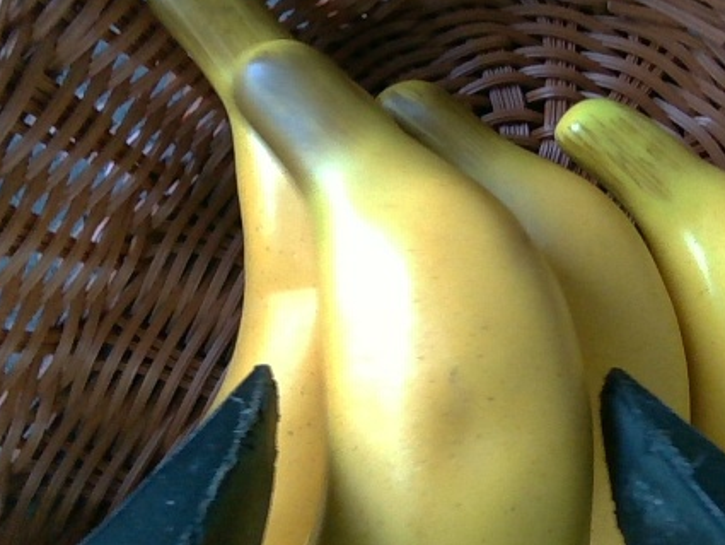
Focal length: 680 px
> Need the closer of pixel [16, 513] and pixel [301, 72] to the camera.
pixel [301, 72]
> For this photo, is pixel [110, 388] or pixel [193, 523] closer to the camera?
pixel [193, 523]
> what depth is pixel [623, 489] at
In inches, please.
3.6
